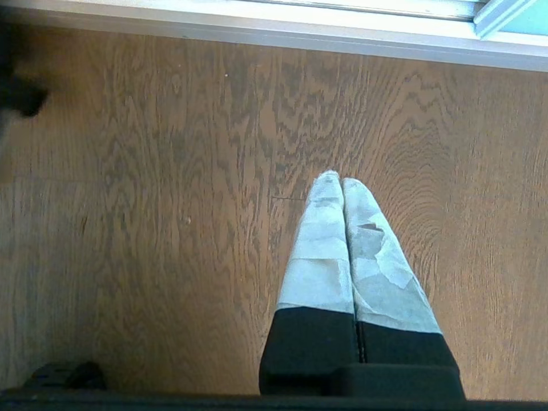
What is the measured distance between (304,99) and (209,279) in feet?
0.992

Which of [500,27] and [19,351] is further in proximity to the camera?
[19,351]

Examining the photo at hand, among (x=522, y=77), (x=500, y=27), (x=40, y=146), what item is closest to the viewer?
(x=500, y=27)

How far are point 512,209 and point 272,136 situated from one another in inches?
14.84

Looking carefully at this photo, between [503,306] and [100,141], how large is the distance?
2.155ft

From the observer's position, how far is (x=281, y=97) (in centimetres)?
53.2

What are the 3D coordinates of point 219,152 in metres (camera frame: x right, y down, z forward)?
(-0.079, -0.077, 0.545)

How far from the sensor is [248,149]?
541 millimetres

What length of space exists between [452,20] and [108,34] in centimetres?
47.1

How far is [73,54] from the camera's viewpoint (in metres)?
0.549

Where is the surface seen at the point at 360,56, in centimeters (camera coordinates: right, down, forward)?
(12.5, -21.4, 51.8)

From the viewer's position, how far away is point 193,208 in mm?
554

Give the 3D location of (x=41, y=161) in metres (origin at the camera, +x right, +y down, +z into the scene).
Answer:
(-0.338, -0.065, 0.563)

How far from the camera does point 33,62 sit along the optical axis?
21.77 inches

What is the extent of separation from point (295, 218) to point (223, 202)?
109 millimetres

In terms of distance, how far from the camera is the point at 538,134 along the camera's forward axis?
50.9 cm

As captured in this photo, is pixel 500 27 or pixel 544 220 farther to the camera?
pixel 544 220

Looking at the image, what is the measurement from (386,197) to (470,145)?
5.70 inches

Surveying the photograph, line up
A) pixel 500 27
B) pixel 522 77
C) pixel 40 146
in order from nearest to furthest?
1. pixel 500 27
2. pixel 522 77
3. pixel 40 146

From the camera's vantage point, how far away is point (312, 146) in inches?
21.01

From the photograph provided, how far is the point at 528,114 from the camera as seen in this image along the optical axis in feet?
1.665

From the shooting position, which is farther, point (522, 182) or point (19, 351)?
point (19, 351)

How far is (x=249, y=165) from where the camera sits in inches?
21.37
